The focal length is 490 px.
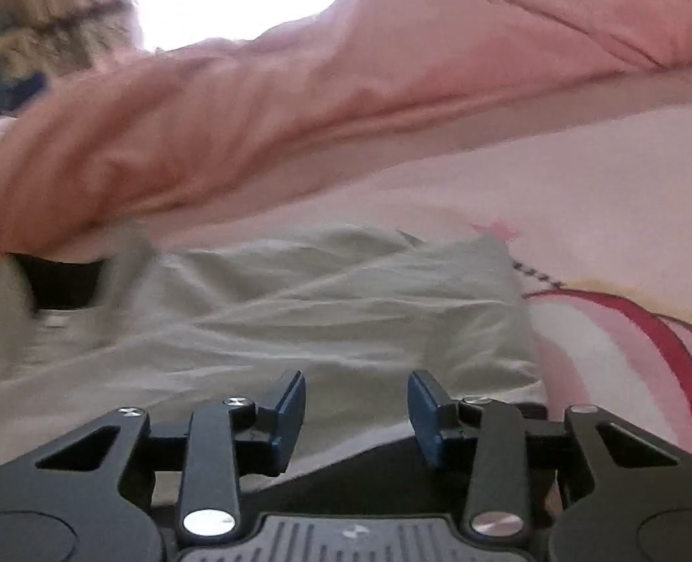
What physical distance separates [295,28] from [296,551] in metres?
0.691

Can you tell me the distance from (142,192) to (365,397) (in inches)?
17.87

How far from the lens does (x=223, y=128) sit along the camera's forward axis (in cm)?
53.6

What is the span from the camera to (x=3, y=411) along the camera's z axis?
0.252m

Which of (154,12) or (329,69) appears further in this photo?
(154,12)

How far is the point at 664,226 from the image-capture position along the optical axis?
26.0 cm

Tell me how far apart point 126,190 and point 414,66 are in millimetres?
373

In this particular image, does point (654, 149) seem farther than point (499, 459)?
Yes

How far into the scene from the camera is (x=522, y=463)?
71 millimetres

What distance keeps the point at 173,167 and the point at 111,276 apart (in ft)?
0.826

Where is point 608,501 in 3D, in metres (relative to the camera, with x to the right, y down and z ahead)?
(0.037, 0.032, 0.057)

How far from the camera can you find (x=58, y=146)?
1.638ft

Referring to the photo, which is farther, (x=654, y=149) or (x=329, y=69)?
(x=329, y=69)

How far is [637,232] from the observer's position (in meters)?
0.264

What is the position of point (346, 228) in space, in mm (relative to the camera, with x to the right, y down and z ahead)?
(1, -32, 297)

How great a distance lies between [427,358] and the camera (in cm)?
20.3

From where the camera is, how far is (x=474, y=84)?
0.527m
